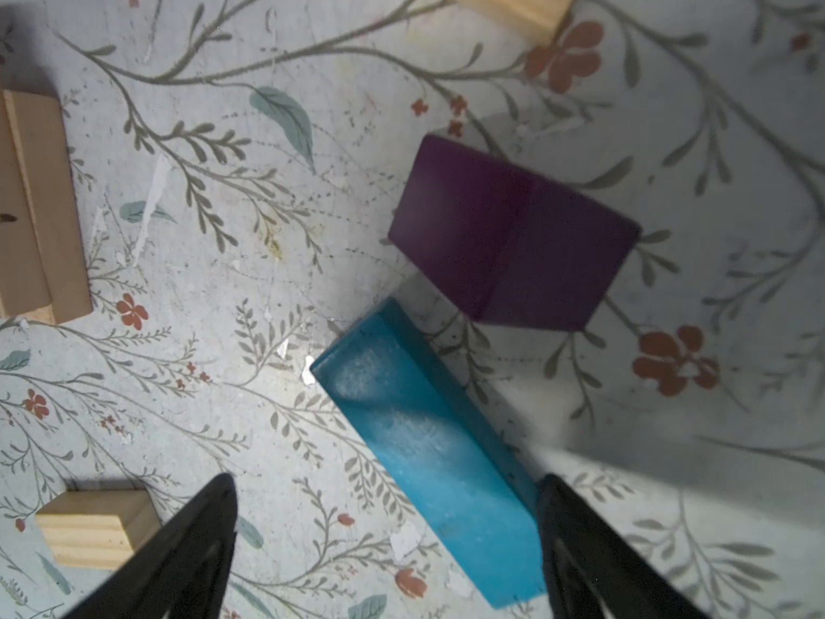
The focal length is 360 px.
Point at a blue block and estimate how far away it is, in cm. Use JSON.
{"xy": [390, 383], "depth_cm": 10.2}
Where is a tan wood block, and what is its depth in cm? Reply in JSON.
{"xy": [36, 119], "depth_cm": 12.1}
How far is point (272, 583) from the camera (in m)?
0.159
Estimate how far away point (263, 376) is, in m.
0.132
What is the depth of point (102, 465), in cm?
17.2
